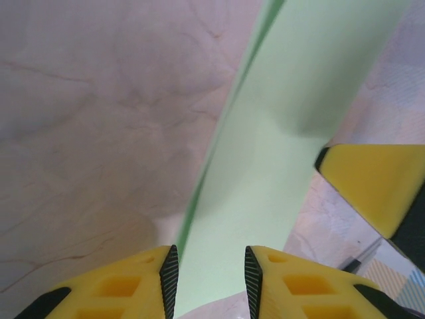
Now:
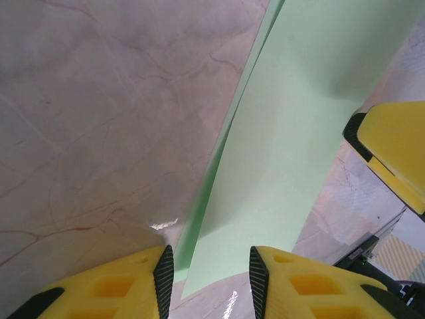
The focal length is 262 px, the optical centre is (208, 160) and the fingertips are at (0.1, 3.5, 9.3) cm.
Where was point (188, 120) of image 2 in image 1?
[172, 161]
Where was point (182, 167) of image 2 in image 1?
[167, 199]
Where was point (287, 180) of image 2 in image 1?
[265, 208]
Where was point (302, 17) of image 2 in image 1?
[268, 74]
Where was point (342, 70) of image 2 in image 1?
[308, 112]
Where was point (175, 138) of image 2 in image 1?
[161, 176]
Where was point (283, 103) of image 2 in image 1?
[257, 141]
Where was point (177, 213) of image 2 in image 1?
[162, 241]
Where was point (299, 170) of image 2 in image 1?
[275, 199]
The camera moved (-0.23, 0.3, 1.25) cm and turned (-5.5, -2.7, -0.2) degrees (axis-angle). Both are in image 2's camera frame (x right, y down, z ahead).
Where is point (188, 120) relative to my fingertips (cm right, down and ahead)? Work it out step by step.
In image 1: (172, 161)
Lens distortion: small
With the camera's turn undone = (172, 161) rotated by (5.5, 2.7, 0.2) degrees = (184, 136)
Disparity in y = 136 - 120 = 16 px
Pixels from centre = 136 - 160 = -24 px
Depth = (focal length × move down - pixels from centre × move ahead) / disparity = (262 × 0.3 - (-24) × 1.25) / 16 = (78.6 - (-30)) / 16 = 108.6 / 16 = 6.8 cm
Right of the camera = (x - centre x) × depth / focal length = (188 - 208) × 6.8 / 262 = -0.5 cm
Down from the camera = (y - centre y) × depth / focal length = (120 - 160) × 6.8 / 262 = -1.0 cm
From the fingertips = (right, down, depth) - fingertips = (-0.5, -1.0, 6.8) - (0.1, 3.5, 9.3) = (-0.6, -4.5, -2.5) cm
Would closing now pinch that exact spot? no
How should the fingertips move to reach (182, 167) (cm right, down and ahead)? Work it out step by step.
In image 1: (167, 199)
Lens distortion: small
With the camera's turn undone = (167, 199) rotated by (5.5, 2.7, 0.2) degrees = (180, 173)
Disparity in y = 173 - 167 = 6 px, too small to triangulate
Estimated depth ≈ 8.0 cm
Right of the camera = (x - centre x) × depth / focal length = (182 - 208) × 8.0 / 262 = -0.8 cm
Down from the camera = (y - centre y) × depth / focal length = (167 - 160) × 8.0 / 262 = 0.2 cm
From the fingertips = (right, down, depth) - fingertips = (-0.8, 0.2, 8.0) - (0.1, 3.5, 9.3) = (-0.9, -3.3, -1.3) cm
Would closing now pinch that exact spot? no
